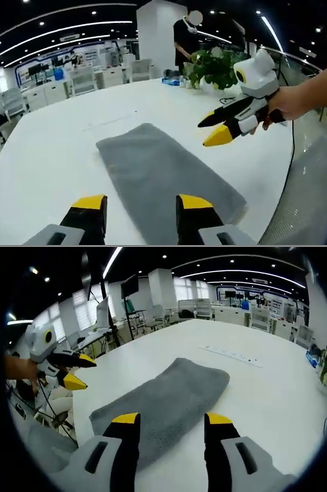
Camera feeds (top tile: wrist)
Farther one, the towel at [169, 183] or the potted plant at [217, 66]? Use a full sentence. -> In this photo, of the towel at [169, 183] and the potted plant at [217, 66], the more distant one is the potted plant.
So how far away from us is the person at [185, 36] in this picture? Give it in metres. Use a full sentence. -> The distance from the camera to the person at [185, 36] is 1.479 metres.
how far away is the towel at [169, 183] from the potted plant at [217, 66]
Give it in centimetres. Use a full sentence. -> Measured point to point, the potted plant at [217, 66] and the towel at [169, 183] are 70.7 centimetres apart.
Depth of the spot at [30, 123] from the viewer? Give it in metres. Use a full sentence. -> The camera sees the spot at [30, 123] at a depth of 0.507 metres.
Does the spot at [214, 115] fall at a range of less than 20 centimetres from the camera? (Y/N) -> N
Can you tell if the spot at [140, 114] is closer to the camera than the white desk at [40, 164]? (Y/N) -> N
